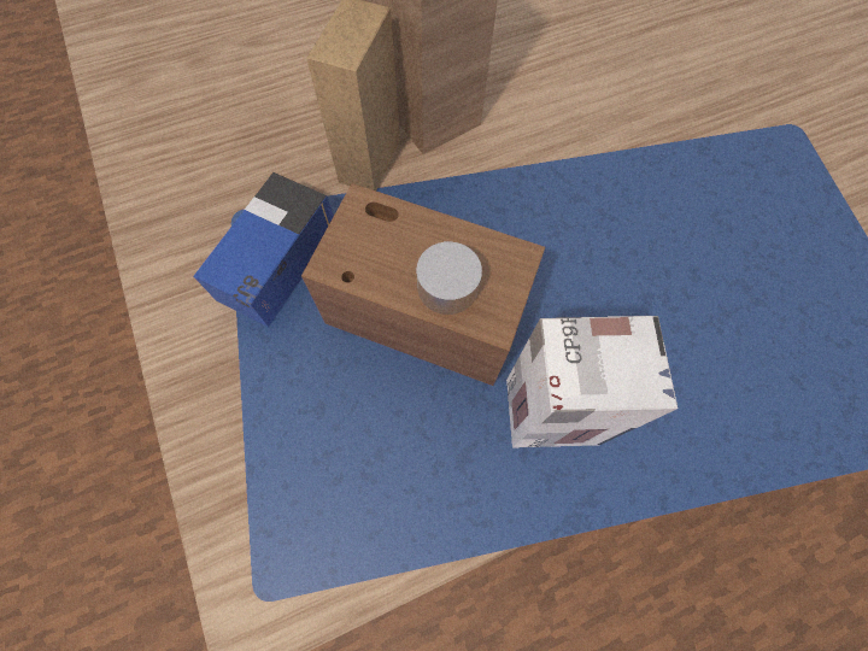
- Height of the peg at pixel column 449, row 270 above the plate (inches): 0.8
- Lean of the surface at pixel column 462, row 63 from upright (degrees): 0
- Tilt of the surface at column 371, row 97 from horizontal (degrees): 90
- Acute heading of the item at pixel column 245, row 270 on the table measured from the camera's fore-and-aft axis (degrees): 25
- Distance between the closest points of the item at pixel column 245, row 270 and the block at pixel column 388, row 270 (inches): 1.1
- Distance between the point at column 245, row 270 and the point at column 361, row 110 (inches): 5.1
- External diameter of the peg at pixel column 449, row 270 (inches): 1.4
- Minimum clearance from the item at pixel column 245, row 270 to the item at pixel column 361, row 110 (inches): 1.4
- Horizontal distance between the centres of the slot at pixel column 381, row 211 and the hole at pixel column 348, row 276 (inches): 1.9
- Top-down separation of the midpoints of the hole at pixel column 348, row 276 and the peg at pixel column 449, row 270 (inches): 2.3
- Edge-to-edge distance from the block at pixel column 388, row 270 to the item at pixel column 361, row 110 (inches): 1.8
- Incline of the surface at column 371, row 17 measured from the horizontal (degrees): 0
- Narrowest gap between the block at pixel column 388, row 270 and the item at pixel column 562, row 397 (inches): 0.3
